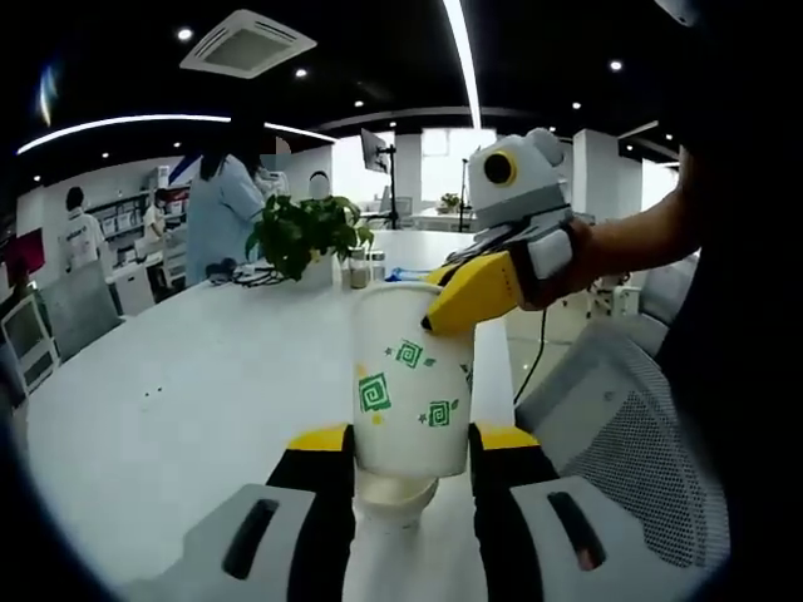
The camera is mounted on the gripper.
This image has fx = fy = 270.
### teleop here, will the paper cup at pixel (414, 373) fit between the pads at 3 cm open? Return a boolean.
False

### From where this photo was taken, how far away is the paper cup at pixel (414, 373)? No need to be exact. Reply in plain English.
The paper cup at pixel (414, 373) sits about 11 cm away.

